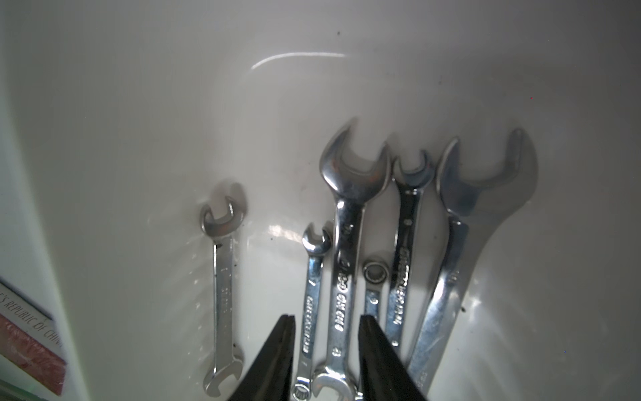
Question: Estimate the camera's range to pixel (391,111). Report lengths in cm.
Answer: approximately 9.0 centimeters

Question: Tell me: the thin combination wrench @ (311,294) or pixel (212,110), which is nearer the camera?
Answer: pixel (212,110)

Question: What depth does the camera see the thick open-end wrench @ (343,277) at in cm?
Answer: approximately 11.6 centimeters

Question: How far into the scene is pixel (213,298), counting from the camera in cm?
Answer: approximately 12.9 centimeters

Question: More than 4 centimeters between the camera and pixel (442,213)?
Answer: yep

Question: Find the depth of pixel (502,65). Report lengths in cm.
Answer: approximately 7.8 centimeters

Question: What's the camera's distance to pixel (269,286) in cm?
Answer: approximately 12.8 centimeters

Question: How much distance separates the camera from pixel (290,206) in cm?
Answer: approximately 11.1 centimeters

